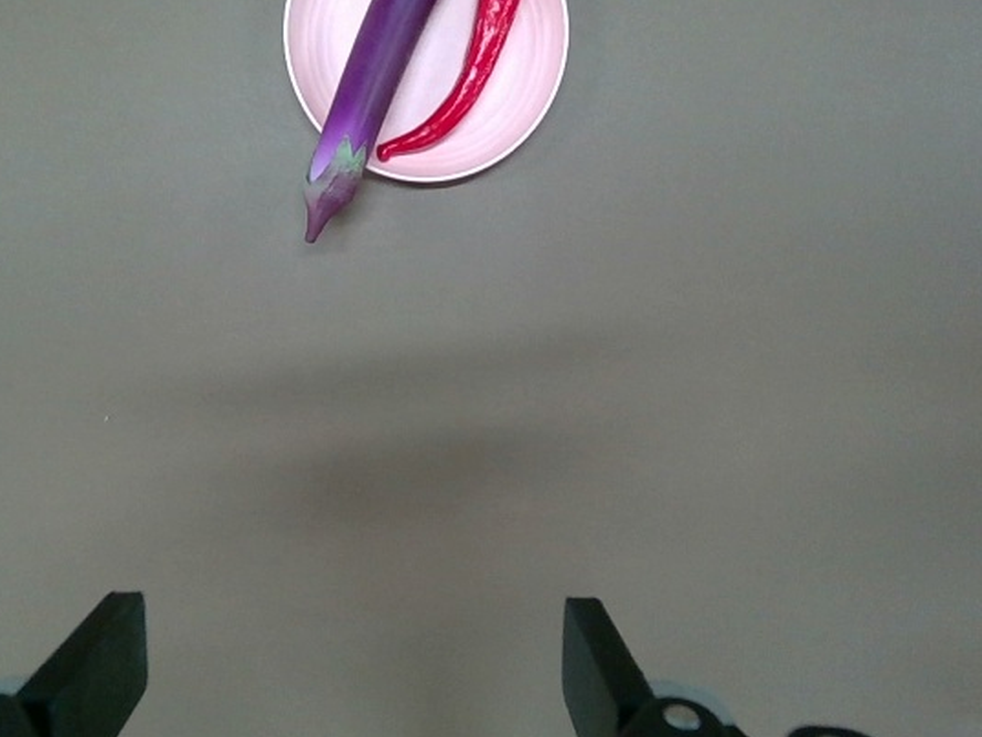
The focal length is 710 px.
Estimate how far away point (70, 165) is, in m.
0.527
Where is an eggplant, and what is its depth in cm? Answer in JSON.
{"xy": [388, 50], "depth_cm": 47.2}
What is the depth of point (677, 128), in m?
0.523
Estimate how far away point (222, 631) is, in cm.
59.7
